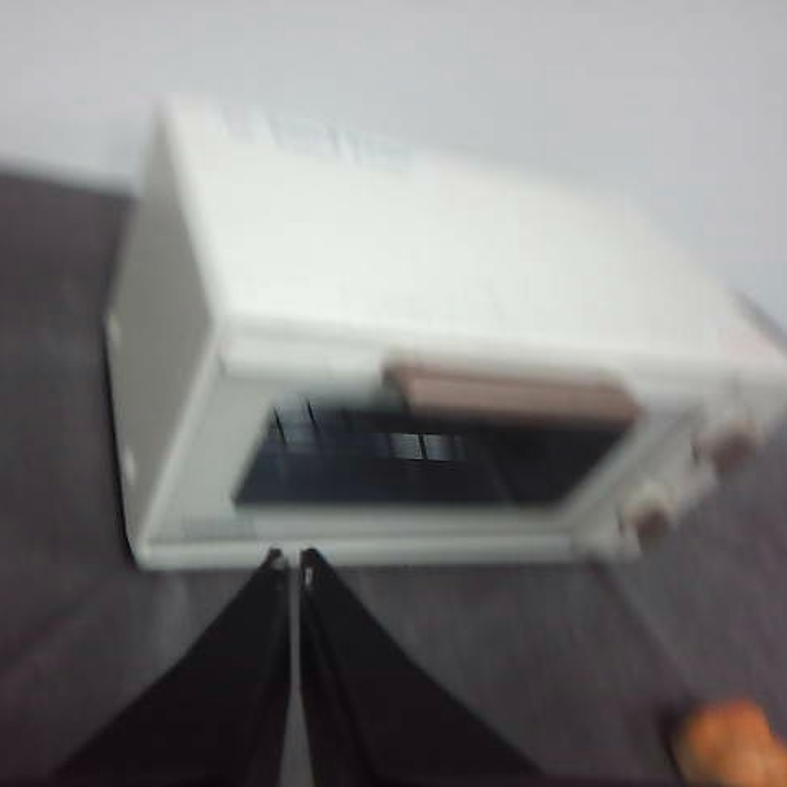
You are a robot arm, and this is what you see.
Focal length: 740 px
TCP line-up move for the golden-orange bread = Right by 25 centimetres / down by 27 centimetres
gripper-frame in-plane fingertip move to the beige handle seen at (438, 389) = Right by 6 centimetres / down by 4 centimetres
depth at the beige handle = 32 centimetres
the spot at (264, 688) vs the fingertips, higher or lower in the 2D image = Lower
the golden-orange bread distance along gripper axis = 22 centimetres
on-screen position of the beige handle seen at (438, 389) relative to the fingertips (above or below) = Above
